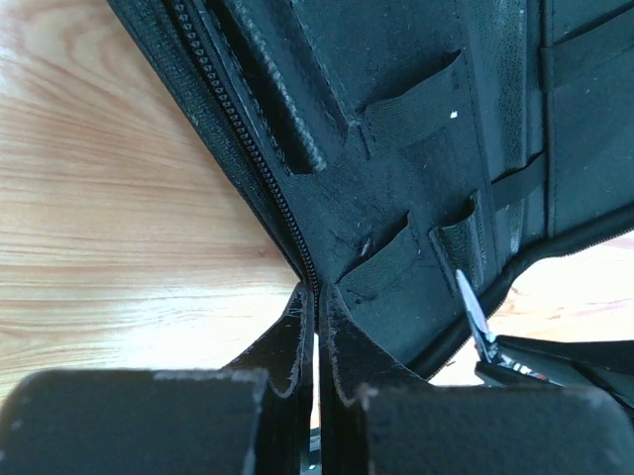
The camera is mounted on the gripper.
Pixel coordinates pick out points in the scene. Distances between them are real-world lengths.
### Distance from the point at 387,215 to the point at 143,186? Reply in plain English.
Close to 8.7 cm.

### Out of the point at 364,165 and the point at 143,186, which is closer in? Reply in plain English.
The closer one is the point at 143,186.

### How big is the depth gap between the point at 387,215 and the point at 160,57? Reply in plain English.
My estimate is 6.1 cm.

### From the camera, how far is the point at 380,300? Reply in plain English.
I'd say 18.1 cm.

